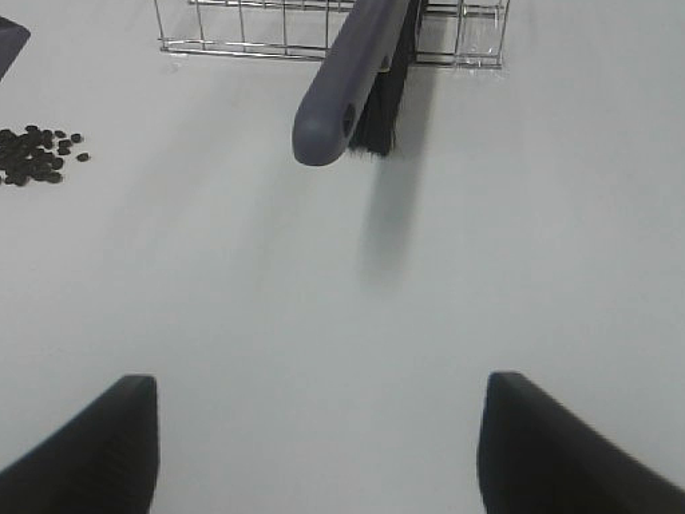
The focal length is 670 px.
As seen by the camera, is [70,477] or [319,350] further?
[319,350]

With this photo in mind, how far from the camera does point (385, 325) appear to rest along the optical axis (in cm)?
40.5

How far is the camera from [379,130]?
0.493m

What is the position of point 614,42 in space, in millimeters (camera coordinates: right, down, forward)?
(234, -185, 588)

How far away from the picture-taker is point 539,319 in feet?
1.343

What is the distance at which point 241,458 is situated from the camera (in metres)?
0.354

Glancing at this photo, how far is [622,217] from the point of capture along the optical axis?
0.461 metres

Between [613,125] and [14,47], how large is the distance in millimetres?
507

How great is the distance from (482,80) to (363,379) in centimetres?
29.5

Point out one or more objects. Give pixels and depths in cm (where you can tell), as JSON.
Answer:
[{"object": "wire rack", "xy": [292, 4]}, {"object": "brush", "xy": [360, 58], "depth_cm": 36.3}]

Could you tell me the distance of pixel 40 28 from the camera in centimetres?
60.5

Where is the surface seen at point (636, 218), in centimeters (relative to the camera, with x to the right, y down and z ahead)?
(19.7, -2.6, 46.0)

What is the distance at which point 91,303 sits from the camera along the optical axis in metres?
0.416

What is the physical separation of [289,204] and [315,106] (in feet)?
0.473

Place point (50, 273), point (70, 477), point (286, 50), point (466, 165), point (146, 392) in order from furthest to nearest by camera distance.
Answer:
point (286, 50) → point (466, 165) → point (50, 273) → point (146, 392) → point (70, 477)

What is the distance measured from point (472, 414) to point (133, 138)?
325mm

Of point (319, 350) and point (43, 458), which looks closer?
point (43, 458)

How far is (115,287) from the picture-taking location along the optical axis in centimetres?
42.3
